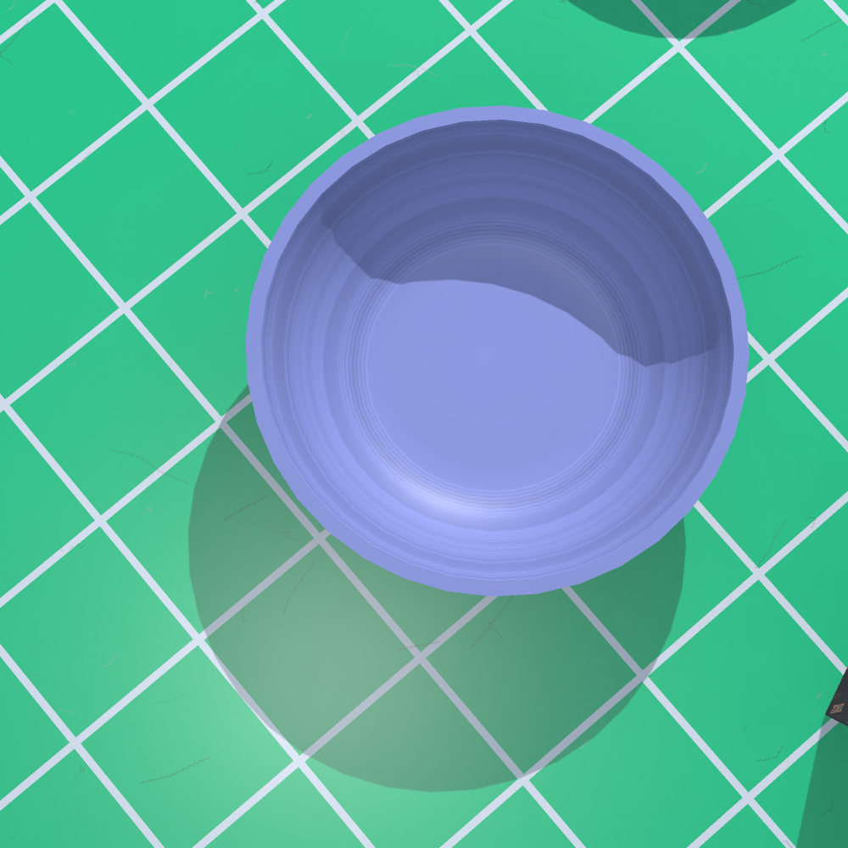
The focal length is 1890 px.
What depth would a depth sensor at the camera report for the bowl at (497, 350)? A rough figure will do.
approx. 40 cm

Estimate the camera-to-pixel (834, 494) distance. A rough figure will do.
approx. 39 cm

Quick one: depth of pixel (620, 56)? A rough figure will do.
approx. 41 cm

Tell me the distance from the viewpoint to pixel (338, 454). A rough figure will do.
approx. 38 cm

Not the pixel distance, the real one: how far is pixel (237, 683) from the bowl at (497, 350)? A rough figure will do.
approx. 9 cm

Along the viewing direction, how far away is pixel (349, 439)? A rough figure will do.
approx. 39 cm

